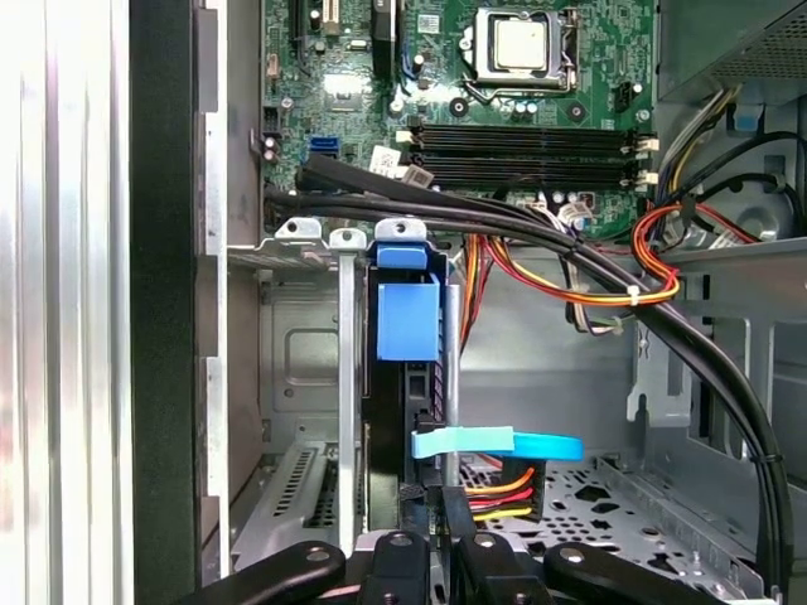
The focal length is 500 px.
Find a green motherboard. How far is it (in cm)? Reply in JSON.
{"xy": [323, 91], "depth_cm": 30.3}
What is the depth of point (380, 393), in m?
0.175
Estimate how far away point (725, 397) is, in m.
0.212
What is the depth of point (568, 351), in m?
0.333
